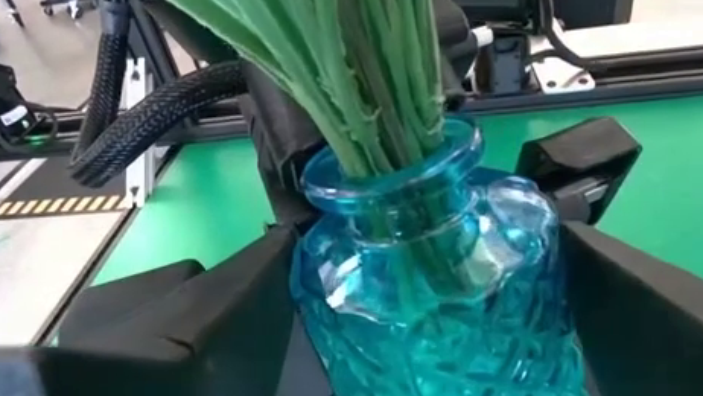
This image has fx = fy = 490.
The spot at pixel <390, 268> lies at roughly 89 mm from the camera.
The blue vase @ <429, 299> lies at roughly 86 mm from the camera.
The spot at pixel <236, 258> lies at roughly 88 mm from the camera.
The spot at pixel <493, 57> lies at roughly 448 mm from the camera.
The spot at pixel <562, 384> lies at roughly 100 mm from the camera.
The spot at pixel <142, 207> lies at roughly 485 mm from the camera.
